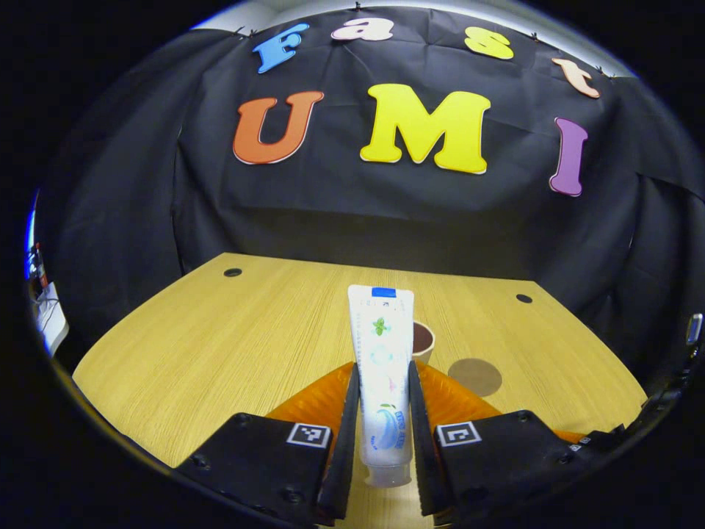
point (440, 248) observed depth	64.1 centimetres
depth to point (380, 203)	61.5 centimetres
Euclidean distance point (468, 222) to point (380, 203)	25.6 centimetres
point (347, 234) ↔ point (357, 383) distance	57.3 centimetres
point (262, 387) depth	27.1 centimetres
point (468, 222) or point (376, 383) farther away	point (468, 222)
